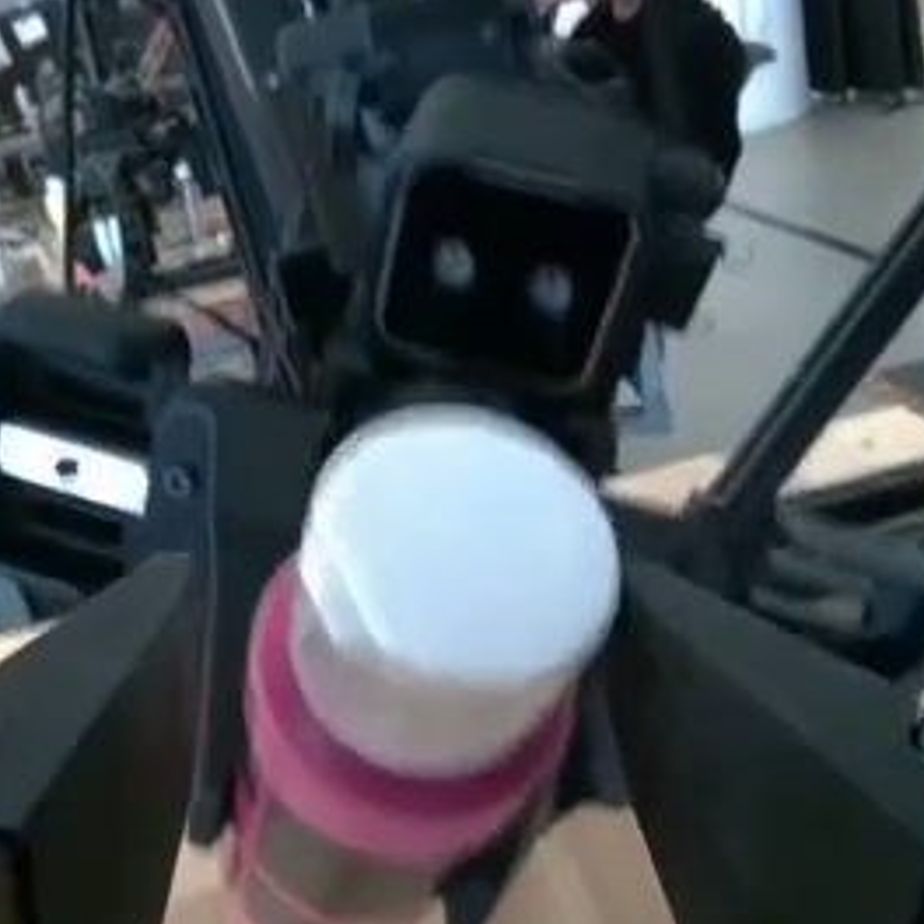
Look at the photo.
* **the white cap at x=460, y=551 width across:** 2.7 centimetres.
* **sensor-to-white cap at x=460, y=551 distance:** 9.8 centimetres.
